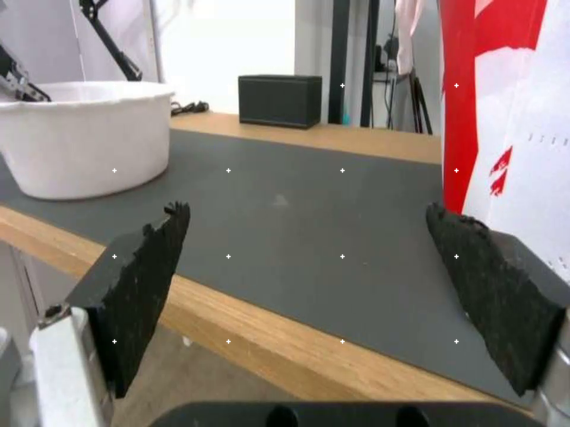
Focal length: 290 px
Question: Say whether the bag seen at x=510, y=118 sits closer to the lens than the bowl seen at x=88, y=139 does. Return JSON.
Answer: {"result": true}

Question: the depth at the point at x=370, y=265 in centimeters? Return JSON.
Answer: {"result_cm": 27.8}

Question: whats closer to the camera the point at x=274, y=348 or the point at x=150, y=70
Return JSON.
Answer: {"result": "point at x=274, y=348"}

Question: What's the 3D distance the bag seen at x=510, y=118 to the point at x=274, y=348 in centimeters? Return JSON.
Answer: {"result_cm": 19.0}

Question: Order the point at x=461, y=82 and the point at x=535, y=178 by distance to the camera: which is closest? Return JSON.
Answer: {"result": "point at x=535, y=178"}

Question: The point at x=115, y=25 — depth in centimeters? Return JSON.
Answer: {"result_cm": 104.0}

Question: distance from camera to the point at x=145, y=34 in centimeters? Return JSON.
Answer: {"result_cm": 100.0}

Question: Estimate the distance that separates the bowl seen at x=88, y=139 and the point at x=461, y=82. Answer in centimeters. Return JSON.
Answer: {"result_cm": 41.0}

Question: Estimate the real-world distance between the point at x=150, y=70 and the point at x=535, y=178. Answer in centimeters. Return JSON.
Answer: {"result_cm": 113.2}

